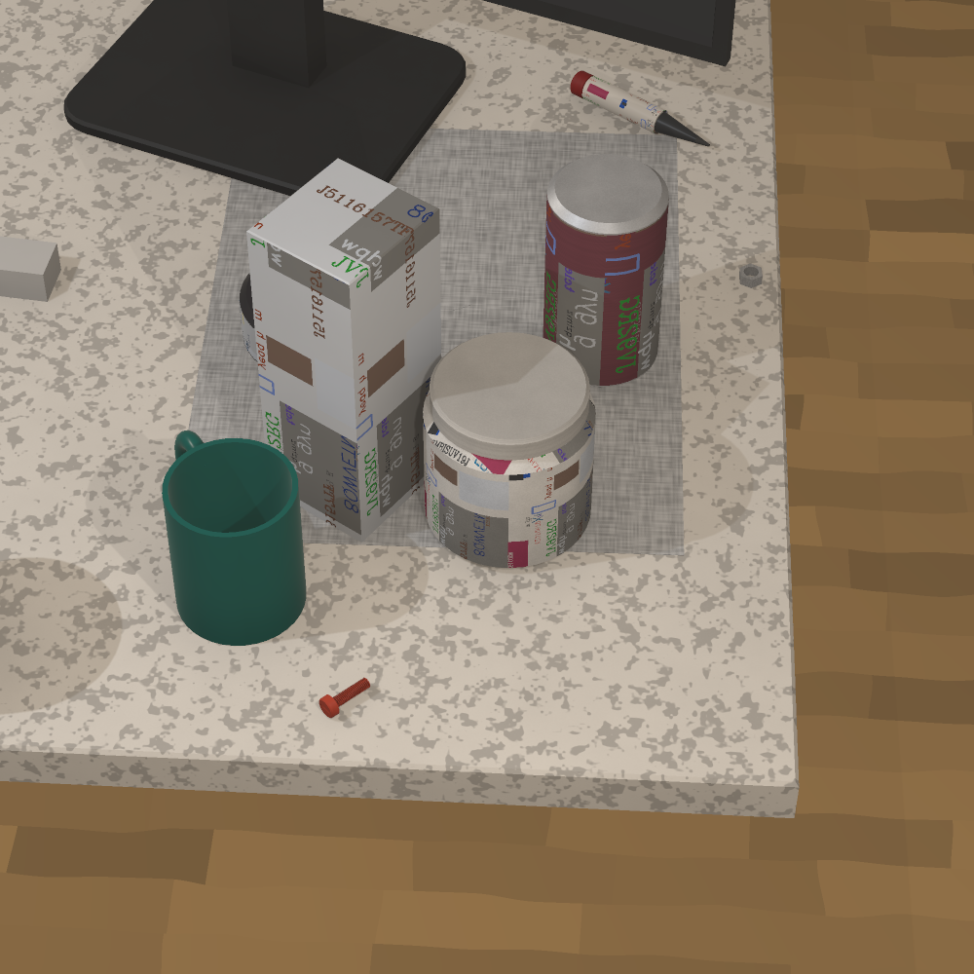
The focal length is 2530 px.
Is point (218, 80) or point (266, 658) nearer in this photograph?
point (266, 658)

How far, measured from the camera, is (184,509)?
4.262 ft

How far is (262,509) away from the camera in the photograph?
1319 mm

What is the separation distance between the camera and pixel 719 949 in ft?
6.450

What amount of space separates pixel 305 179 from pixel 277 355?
27.7cm

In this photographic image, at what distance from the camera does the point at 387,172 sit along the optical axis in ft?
5.077

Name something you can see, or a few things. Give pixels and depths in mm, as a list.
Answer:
- mug (242, 566): 1257 mm
- bolt (342, 697): 1268 mm

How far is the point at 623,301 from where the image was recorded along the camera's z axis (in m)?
1.381

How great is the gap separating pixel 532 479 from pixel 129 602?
22.3 centimetres

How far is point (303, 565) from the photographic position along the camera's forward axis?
1.303 m

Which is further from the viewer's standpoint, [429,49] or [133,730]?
[429,49]

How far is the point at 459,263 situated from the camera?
1.505 metres

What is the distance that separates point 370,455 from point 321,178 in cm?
14.7

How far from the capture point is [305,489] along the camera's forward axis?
4.438 feet

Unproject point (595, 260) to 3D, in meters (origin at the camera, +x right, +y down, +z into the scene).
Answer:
(0.058, -0.122, 1.359)

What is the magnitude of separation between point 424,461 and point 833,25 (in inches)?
62.63

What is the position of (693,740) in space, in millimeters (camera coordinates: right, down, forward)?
(103, 127, 1261)

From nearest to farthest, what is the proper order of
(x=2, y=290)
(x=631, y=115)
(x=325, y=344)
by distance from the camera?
(x=325, y=344) < (x=2, y=290) < (x=631, y=115)
